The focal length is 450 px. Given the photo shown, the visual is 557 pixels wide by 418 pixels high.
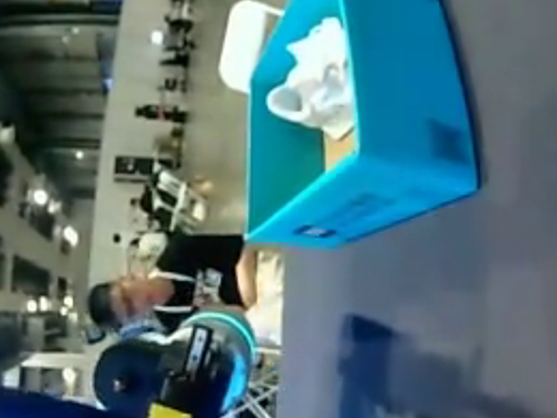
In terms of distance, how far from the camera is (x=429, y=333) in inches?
18.33

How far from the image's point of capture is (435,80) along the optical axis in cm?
43.8

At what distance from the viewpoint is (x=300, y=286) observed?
2.793ft

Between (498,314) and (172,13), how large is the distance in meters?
7.86

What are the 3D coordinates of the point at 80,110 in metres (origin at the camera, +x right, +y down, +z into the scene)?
(-3.336, -1.879, 7.290)

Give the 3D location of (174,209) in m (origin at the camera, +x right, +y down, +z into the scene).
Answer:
(-1.518, -0.019, 6.557)

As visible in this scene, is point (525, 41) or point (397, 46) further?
point (397, 46)

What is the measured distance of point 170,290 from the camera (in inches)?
64.01

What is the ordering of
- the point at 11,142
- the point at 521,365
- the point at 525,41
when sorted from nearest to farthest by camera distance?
1. the point at 521,365
2. the point at 525,41
3. the point at 11,142

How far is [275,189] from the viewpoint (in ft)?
2.44

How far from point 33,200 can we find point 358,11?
7684mm

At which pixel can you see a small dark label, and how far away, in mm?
(450,142), 421 mm

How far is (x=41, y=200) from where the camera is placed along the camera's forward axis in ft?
22.72

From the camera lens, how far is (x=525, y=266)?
0.35 metres

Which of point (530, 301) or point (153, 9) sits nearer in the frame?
point (530, 301)

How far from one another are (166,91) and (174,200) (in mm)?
2037

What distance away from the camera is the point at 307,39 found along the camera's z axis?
0.59 metres

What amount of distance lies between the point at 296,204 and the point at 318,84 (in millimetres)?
184

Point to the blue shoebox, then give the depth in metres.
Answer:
(369, 174), 0.413 metres
